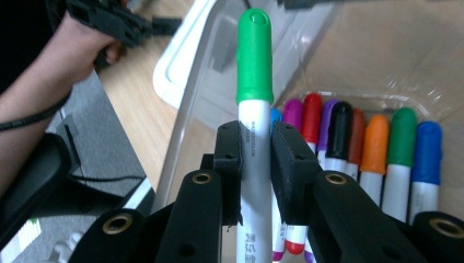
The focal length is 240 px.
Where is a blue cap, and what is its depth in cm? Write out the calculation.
Position in the image: (427, 150)
Endpoints: (425, 182), (430, 122)
Apparent size = √((430 − 425)² + (182 − 122)²) = 60 px
Real size ≈ 4.5 cm
Depth = focal length × real size ÷ apparent size = 240 × 4.5 ÷ 60 = 18.0 cm
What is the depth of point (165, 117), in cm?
29.5
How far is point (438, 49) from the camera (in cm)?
20.2
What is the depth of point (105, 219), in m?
0.061
